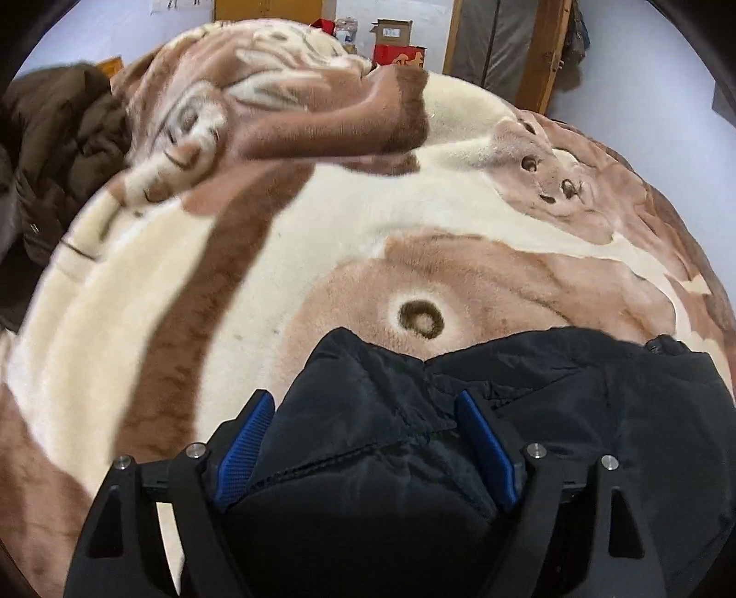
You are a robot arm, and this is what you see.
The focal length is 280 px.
Q: Out of the black padded jacket seen at (528, 414) and point (259, 497), which one is the farther away?
(A) the black padded jacket seen at (528, 414)
(B) point (259, 497)
A: (A)
Q: What is the depth value of point (420, 466)?
(A) 5.3 cm
(B) 9.2 cm
A: (B)
Q: Depth to point (445, 461), please.
(A) 15.3 cm
(B) 9.1 cm
(C) 25.6 cm
(D) 5.4 cm
A: (B)
Q: Depth of point (238, 240) from the viewer?
(A) 21.3 cm
(B) 7.3 cm
(C) 12.5 cm
A: (A)
Q: What's the length of the vector from point (259, 497) to the black padded jacket seen at (528, 414)?
(A) 25.8 cm
(B) 12.4 cm
(C) 17.9 cm
A: (B)
